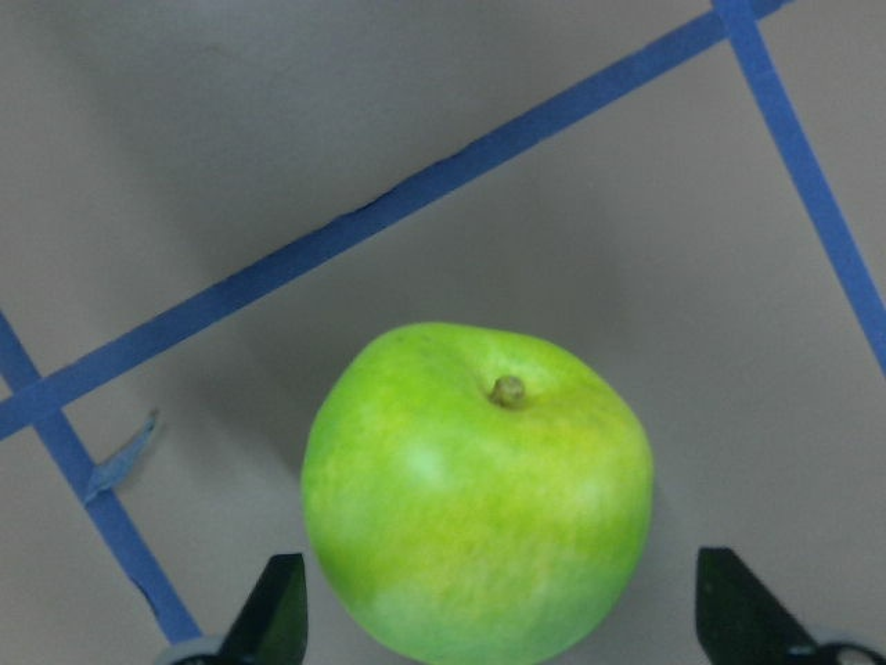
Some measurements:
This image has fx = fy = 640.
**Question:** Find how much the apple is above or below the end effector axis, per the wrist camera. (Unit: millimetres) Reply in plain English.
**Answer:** Just 29 mm up.

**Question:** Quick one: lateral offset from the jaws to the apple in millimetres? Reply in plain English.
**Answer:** It comes to 5 mm to the left.

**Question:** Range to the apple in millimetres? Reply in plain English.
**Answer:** It's roughly 143 mm from the lens.

